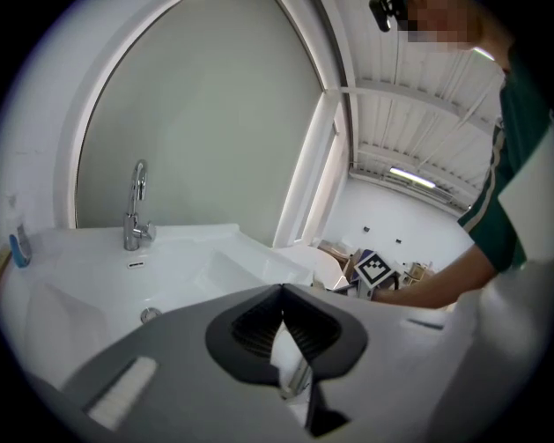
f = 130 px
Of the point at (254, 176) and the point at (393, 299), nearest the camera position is the point at (393, 299).
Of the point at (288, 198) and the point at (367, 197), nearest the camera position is the point at (288, 198).
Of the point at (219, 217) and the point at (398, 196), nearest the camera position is the point at (219, 217).
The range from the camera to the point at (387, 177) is 3.1 m.
